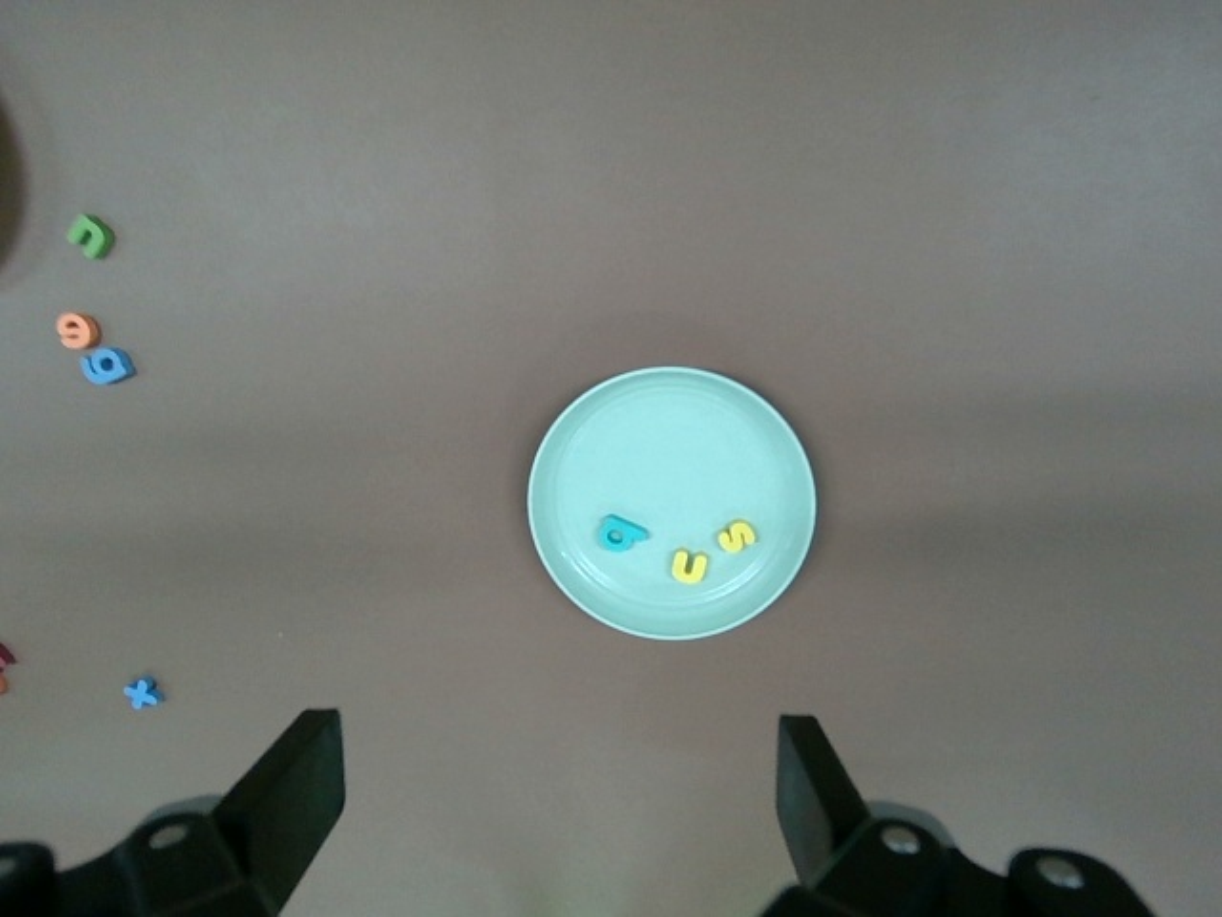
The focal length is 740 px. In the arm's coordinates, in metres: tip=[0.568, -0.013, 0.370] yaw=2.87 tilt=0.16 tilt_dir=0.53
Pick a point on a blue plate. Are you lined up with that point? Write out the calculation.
Blue plate: at (669, 459)
Going straight down, the gripper lands at: (653, 426)
Offset right in the image ≈ 0.012 m
Offset up in the image ≈ -0.023 m
Image right, in the arm's axes = (cos(yaw), sin(yaw)) = (cos(2.87), sin(2.87)) = (-0.963, 0.268)
Image up, in the arm's axes = (-sin(yaw), cos(yaw)) = (-0.268, -0.963)
Move = offset right × image right + offset up × image up = 0.012 × (-0.963, 0.268) + (-0.023) × (-0.268, -0.963) = (-0.005, 0.025) m
New position = tip + move = (0.568, -0.013) + (-0.005, 0.025) = (0.563, 0.012) m
Distance to move = √((-0.005)² + 0.025²) = 0.025 m
Lined up (within 0.02 m)? 0.025 ≥ 0.02, so no
